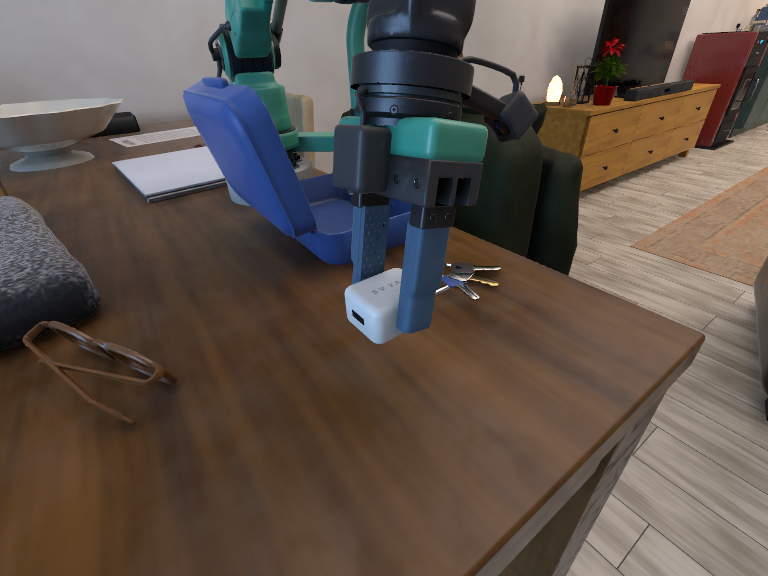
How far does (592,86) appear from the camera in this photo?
2.486m

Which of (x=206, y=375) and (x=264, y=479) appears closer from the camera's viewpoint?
(x=264, y=479)

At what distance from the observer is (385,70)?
0.153m

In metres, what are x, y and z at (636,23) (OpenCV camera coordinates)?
(1.741, -1.824, 2.537)

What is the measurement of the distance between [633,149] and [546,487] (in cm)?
337.5

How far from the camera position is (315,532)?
0.596 feet

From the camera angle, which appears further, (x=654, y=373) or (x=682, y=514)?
(x=682, y=514)

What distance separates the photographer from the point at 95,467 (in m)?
0.215

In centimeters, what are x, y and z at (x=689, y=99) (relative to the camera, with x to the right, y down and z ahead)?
(249.7, -154.0, 300.6)

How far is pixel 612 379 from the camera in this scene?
25.7 cm

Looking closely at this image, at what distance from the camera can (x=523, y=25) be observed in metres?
2.323

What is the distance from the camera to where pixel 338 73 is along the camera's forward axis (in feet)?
5.825

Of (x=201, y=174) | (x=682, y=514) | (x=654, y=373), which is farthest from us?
(x=682, y=514)

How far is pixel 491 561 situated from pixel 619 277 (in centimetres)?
196.6

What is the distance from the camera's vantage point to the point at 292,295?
36.2 centimetres

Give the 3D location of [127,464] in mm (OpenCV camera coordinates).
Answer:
(-151, 104, 216)

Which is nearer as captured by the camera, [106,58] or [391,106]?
[391,106]

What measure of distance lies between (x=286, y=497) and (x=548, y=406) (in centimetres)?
16.9

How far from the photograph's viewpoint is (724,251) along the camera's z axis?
1.966 meters

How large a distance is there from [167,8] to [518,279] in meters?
1.655

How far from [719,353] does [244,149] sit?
5.664 feet

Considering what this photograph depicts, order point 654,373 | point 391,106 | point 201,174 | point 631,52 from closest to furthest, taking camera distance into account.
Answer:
point 391,106 → point 654,373 → point 201,174 → point 631,52

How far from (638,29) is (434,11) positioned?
3.452 meters
